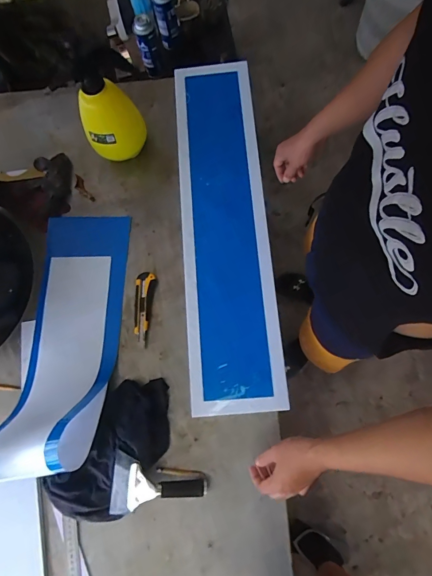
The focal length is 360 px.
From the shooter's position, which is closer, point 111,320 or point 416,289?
point 416,289

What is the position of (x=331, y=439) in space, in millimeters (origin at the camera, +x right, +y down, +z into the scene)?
(174, 227, 538)

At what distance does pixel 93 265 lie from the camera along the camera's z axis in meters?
0.841

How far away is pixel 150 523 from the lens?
696 millimetres

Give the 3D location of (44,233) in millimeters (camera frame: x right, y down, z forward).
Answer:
(-412, -132, 860)

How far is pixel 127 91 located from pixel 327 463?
3.168 feet

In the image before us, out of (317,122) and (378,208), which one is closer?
(378,208)

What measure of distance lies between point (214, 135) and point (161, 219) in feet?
0.857

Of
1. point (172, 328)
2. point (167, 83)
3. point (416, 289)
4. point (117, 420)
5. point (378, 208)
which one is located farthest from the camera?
point (167, 83)

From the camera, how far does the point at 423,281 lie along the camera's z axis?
289 millimetres

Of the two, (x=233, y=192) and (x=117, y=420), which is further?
(x=233, y=192)

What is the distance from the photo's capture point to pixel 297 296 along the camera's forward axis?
1.475m

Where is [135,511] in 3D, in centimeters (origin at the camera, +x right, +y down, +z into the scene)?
(-15.3, 42.8, 70.0)

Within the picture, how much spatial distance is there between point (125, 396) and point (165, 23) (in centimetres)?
113.3

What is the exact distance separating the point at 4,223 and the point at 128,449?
22.66 inches

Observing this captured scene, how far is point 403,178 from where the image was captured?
0.313 meters

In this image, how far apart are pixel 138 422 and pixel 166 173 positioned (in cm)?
60.4

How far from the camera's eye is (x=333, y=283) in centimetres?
55.3

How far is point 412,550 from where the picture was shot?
49.63 inches

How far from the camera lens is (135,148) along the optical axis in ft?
2.771

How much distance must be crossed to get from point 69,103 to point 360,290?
3.123 feet

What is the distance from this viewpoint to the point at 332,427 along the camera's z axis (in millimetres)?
1355

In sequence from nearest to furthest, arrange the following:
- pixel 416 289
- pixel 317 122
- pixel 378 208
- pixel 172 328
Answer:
pixel 416 289 → pixel 378 208 → pixel 317 122 → pixel 172 328
